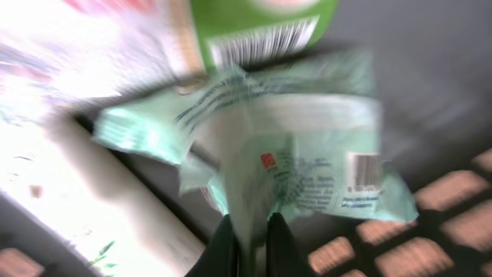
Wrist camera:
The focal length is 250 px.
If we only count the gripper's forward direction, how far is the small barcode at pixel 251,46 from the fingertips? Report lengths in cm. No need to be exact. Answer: 6cm
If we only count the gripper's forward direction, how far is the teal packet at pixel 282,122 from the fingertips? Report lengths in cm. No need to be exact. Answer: 5cm
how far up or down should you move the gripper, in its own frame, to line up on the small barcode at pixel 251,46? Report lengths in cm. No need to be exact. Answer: 6cm up
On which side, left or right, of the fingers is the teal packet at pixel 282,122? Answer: right
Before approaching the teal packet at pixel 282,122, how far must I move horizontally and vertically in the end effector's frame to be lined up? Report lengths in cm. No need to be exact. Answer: 2cm right; 2cm up
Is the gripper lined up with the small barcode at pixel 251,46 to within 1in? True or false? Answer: false
